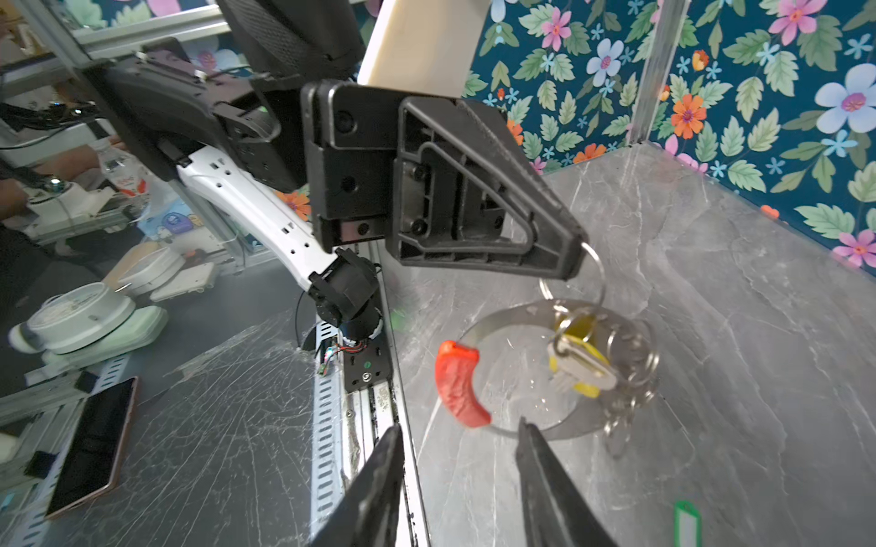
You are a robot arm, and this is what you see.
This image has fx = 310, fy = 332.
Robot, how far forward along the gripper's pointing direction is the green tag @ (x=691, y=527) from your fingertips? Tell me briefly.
Approx. 10.1 cm.
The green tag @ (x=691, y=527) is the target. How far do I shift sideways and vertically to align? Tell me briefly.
23.6 cm right and 27.6 cm down, roughly.
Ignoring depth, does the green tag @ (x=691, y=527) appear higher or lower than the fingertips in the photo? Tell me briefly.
In the photo, the green tag @ (x=691, y=527) appears lower than the fingertips.
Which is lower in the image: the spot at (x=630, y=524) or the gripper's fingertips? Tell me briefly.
The spot at (x=630, y=524) is lower in the image.
